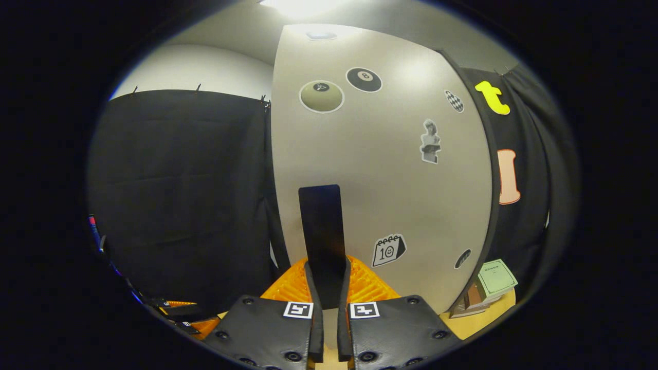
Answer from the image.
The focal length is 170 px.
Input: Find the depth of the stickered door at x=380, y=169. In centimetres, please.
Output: 17.8 cm.
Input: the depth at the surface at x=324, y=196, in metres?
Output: 0.128 m.
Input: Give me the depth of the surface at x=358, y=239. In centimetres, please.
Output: 17.0 cm.
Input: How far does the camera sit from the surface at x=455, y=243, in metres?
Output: 0.194 m.
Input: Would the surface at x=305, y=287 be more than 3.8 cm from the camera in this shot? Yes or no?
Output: Yes.
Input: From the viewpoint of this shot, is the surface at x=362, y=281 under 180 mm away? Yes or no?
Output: Yes.
